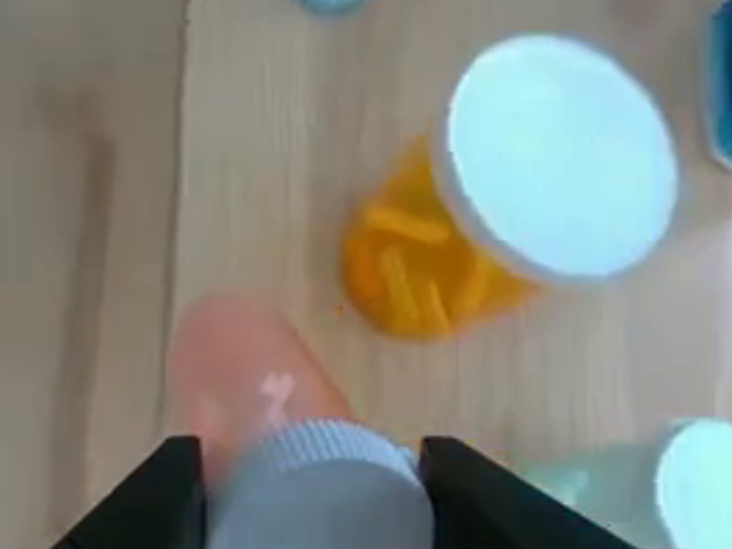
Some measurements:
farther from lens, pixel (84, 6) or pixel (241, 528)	Pixel (84, 6)
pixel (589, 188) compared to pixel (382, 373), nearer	Pixel (589, 188)
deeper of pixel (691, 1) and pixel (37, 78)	Pixel (37, 78)
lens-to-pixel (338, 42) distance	23.9 cm
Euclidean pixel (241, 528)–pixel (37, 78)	31.4 cm
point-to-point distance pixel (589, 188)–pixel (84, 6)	28.4 cm
